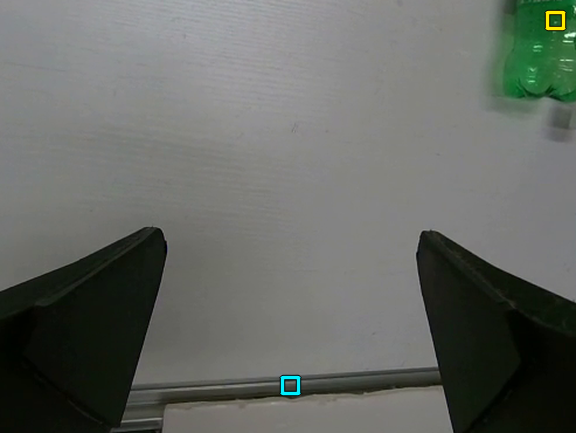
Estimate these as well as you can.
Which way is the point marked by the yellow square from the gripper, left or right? Right.
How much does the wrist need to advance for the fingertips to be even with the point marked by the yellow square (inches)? 8.7 inches.
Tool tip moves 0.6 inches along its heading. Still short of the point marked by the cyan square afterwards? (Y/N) Y.
